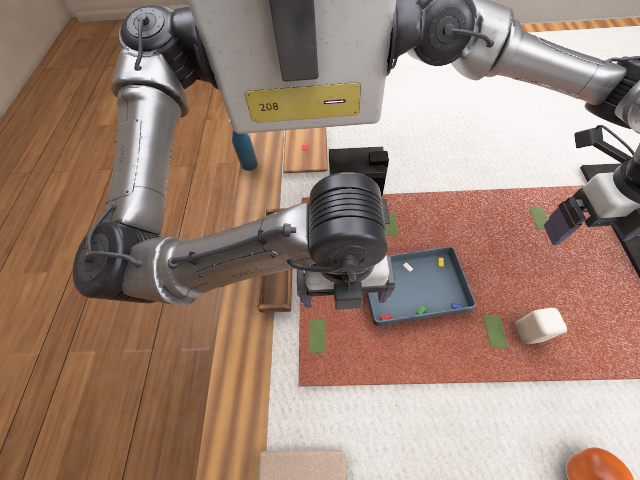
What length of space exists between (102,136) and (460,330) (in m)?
2.459

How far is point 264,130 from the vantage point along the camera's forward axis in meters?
0.665

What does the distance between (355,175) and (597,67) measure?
0.545m

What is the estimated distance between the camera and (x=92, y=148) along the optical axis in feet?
7.009

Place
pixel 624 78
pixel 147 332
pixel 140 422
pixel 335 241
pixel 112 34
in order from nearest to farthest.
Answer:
1. pixel 335 241
2. pixel 624 78
3. pixel 140 422
4. pixel 147 332
5. pixel 112 34

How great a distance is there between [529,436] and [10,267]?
2304mm

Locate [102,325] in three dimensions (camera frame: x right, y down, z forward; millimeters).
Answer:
(-1016, 400, 1536)

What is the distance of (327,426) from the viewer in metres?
0.634

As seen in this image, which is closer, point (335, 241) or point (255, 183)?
point (335, 241)

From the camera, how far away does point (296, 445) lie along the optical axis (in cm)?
62.1

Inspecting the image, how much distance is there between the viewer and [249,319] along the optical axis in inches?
29.71

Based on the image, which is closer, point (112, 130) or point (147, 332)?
point (147, 332)

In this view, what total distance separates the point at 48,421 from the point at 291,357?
132.5 cm

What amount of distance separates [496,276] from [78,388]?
65.68 inches

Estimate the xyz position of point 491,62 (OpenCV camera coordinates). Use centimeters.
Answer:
(28.5, -29.5, 54.6)

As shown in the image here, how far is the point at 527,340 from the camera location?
2.181 ft

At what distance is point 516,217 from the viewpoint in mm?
840

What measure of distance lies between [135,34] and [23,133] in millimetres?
2495

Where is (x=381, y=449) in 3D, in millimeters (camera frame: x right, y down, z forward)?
(114, 389, 611)

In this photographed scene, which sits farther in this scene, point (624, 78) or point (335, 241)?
point (624, 78)

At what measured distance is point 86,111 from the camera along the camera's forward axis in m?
2.329

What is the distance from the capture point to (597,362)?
66.1 centimetres

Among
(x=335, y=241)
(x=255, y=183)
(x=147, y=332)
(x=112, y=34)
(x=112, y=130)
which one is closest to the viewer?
(x=335, y=241)
